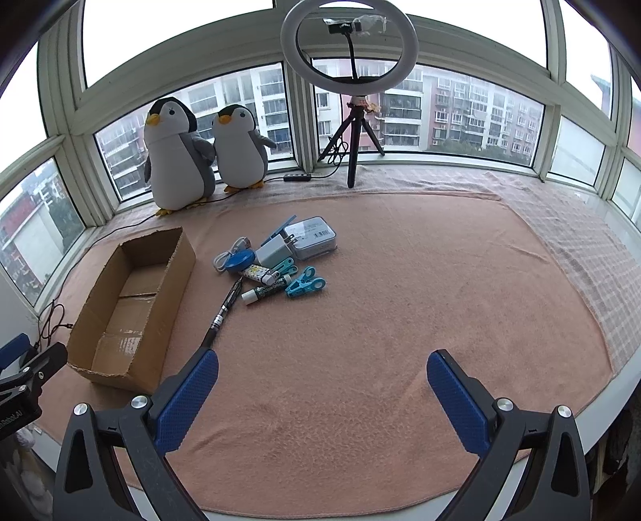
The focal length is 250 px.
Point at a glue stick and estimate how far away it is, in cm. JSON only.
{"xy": [281, 283], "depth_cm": 32.9}
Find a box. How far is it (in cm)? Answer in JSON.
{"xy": [119, 339], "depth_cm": 28.3}
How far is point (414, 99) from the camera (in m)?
0.543
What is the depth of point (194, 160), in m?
0.488
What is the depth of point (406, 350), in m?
0.262
